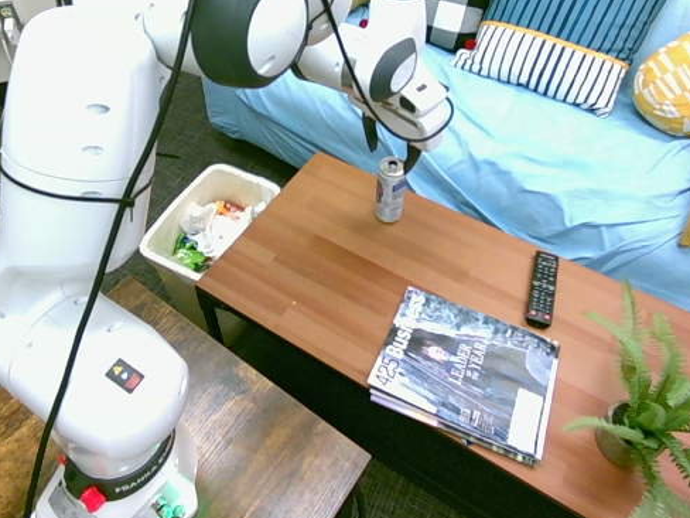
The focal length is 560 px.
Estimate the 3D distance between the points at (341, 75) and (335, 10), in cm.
22.1
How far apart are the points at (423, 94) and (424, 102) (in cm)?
1.6
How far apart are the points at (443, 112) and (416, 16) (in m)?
0.17
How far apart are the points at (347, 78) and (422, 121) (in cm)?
16.4
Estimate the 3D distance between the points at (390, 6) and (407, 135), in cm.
23.5
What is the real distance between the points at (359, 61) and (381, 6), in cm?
8.6
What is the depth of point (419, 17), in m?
0.79
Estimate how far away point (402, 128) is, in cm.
93.3
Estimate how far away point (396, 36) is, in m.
0.77
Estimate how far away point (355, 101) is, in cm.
99.9
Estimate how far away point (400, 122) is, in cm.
92.7
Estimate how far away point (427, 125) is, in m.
0.87
